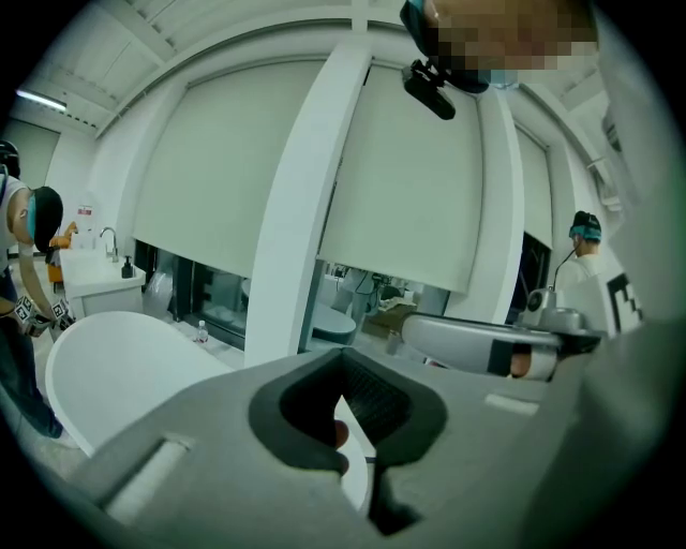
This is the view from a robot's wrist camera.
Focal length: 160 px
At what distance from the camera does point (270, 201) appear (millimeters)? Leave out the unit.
583

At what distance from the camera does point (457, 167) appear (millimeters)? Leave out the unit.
685

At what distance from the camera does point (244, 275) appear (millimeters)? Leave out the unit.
754

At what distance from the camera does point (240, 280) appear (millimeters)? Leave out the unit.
1574

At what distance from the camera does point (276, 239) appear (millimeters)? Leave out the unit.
594

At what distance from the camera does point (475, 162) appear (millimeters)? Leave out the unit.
674

